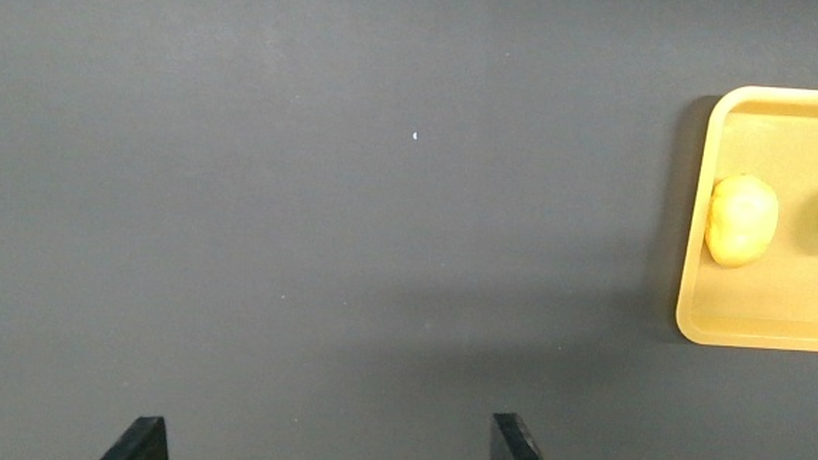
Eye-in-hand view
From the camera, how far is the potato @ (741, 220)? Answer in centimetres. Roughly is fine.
53 cm
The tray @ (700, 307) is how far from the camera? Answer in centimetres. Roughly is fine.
59 cm
